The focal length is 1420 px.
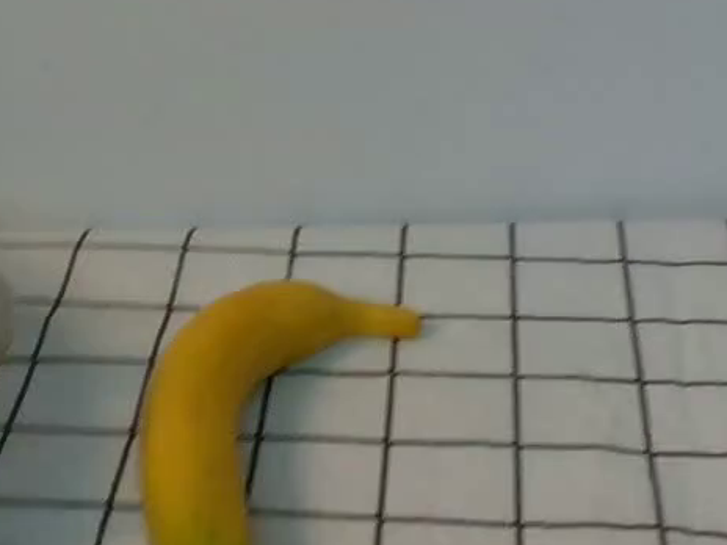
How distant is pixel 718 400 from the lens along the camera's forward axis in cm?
53.2

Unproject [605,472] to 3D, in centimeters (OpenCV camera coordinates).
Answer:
(8.6, 7.1, 50.3)

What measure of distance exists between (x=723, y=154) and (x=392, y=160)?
14.3 centimetres

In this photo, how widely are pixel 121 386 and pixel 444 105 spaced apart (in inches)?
7.19

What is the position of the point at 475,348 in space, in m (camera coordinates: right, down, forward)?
(0.044, 0.030, 0.563)

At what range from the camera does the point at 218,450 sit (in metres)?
0.483

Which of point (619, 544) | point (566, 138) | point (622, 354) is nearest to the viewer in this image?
point (619, 544)

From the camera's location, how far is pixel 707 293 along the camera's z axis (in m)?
0.587

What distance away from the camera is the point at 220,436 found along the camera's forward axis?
48.9 cm

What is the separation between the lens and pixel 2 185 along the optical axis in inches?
25.57

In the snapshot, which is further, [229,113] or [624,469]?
[229,113]

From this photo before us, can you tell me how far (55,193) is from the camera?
0.650 m

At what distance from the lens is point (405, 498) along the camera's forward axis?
0.496 metres

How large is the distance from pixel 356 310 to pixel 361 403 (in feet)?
0.147

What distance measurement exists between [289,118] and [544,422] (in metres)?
0.183

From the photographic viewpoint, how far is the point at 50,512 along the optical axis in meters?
0.497

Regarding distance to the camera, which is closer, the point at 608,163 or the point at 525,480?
the point at 525,480

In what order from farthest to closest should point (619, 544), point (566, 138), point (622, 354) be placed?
1. point (566, 138)
2. point (622, 354)
3. point (619, 544)

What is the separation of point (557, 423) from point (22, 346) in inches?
8.56

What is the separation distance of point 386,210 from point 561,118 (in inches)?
3.54

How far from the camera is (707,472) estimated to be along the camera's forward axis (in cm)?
50.0

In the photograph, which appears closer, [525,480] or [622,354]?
[525,480]

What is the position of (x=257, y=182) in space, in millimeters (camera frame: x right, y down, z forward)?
(-48, -41, 639)
